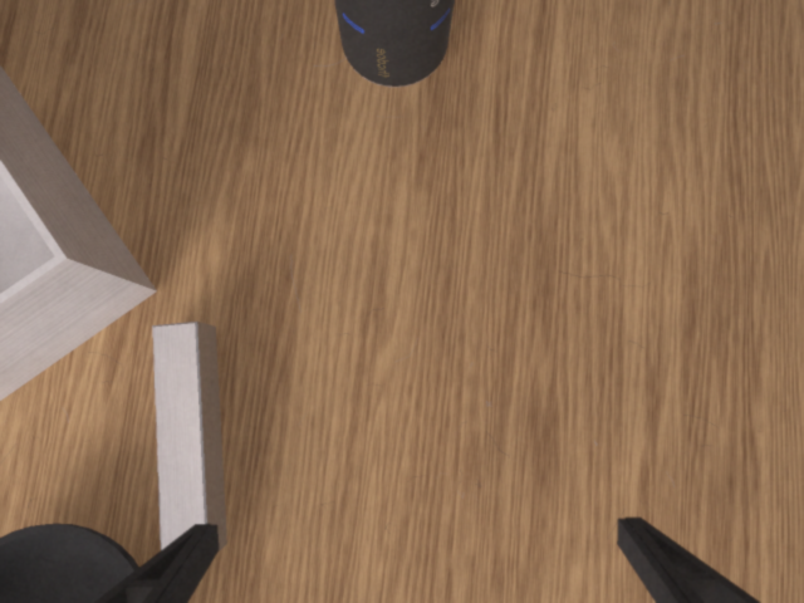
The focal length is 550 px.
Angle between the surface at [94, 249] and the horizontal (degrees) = 90
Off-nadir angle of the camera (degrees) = 8
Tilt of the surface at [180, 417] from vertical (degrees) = 90
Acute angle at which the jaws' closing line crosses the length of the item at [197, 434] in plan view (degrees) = 85
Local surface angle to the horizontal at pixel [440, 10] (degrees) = 90
